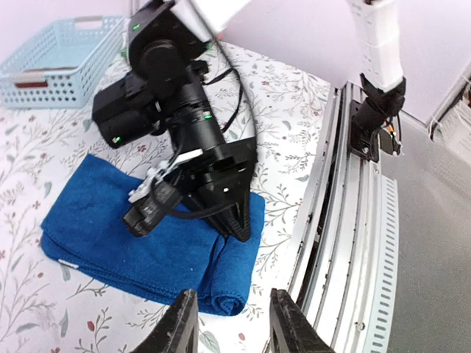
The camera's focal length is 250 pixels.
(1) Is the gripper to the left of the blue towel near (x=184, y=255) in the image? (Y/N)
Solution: N
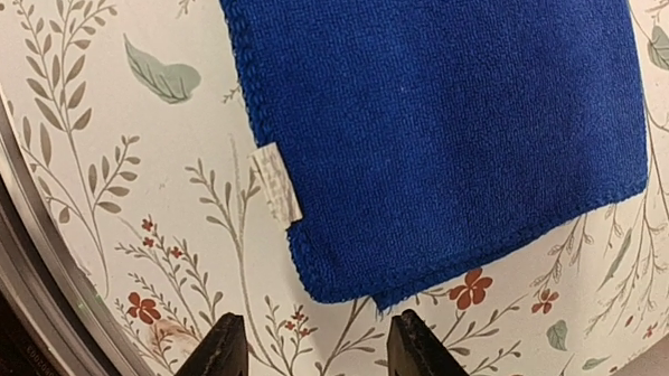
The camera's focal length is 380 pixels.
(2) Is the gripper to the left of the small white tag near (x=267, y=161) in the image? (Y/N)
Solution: N
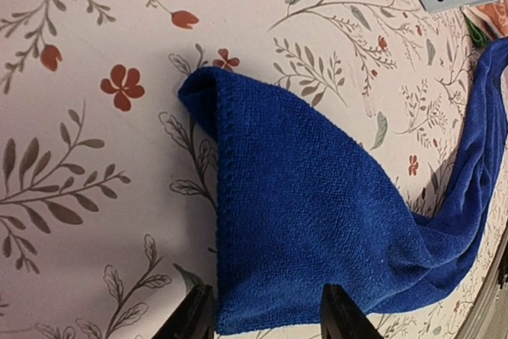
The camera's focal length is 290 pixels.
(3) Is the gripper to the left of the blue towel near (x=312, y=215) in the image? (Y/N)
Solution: Y
